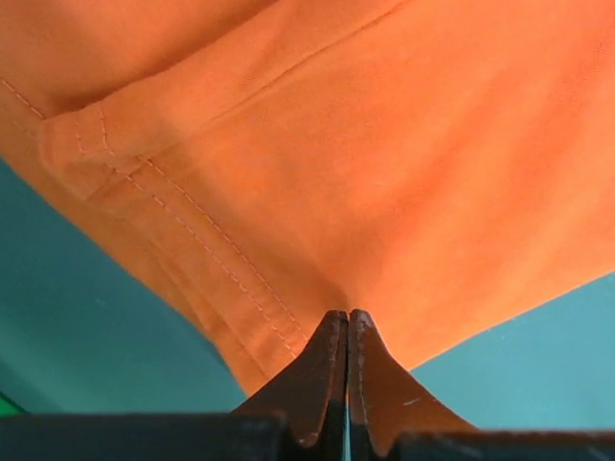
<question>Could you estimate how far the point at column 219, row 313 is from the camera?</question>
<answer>15.8 centimeters, roughly.</answer>
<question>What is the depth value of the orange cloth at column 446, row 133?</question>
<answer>Roughly 13.5 centimeters from the viewpoint.</answer>
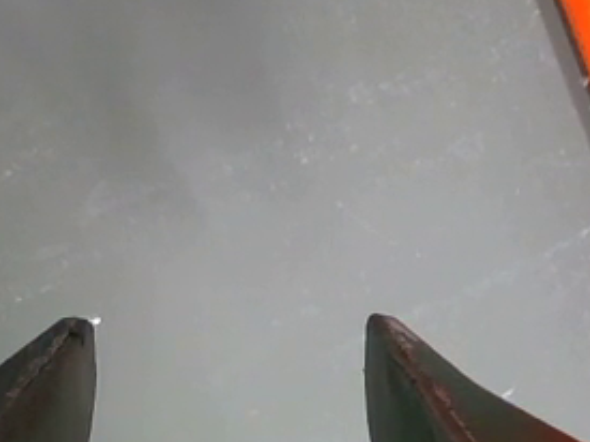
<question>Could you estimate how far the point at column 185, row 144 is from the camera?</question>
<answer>18.6 centimeters, roughly.</answer>
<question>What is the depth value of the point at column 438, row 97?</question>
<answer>Roughly 19.3 centimeters from the viewpoint.</answer>
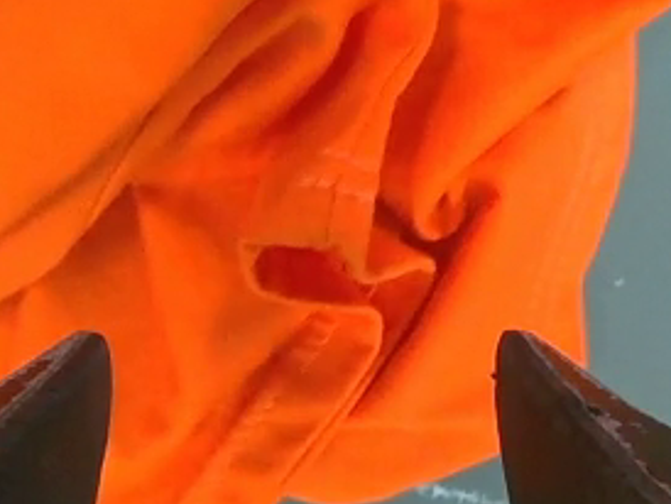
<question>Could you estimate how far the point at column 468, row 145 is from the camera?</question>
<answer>19.6 centimeters, roughly.</answer>
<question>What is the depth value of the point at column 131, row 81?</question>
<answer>Roughly 16.3 centimeters from the viewpoint.</answer>
